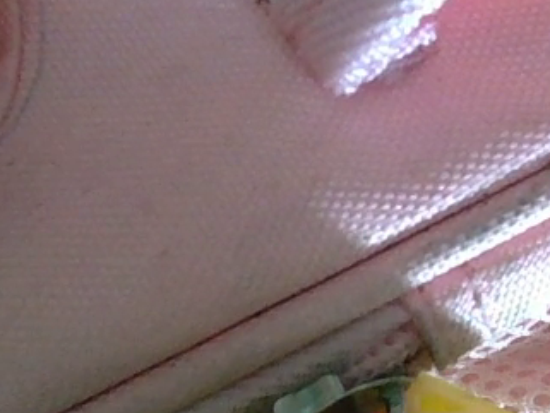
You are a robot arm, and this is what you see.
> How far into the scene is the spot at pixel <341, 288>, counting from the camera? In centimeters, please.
7.4 cm
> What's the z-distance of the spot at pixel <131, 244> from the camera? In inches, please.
3.0 in
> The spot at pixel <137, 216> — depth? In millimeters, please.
77 mm
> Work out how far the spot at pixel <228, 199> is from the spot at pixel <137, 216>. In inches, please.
0.4 in
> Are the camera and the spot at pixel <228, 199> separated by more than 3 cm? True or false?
True
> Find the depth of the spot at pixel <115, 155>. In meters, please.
0.079 m
